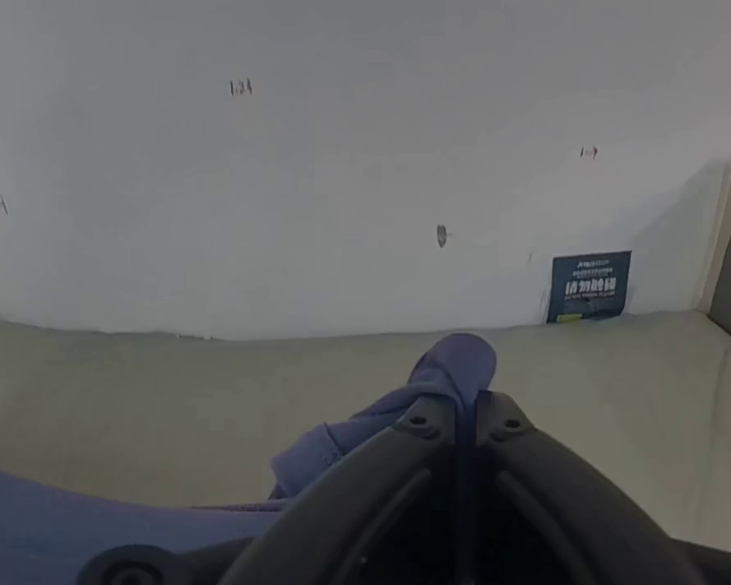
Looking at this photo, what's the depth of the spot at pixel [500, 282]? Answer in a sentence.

It's 34.9 inches away.

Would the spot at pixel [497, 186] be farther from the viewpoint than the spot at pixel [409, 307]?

no

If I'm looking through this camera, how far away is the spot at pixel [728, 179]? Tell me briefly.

About 29.1 inches.

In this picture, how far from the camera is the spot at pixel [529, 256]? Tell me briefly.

Roughly 33.6 inches.

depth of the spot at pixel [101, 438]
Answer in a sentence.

I'd estimate 26.8 inches.

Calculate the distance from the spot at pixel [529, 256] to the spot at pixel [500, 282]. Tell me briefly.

About 3.1 inches.

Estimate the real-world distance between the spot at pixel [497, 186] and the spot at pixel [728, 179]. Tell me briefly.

Around 20.3 inches.

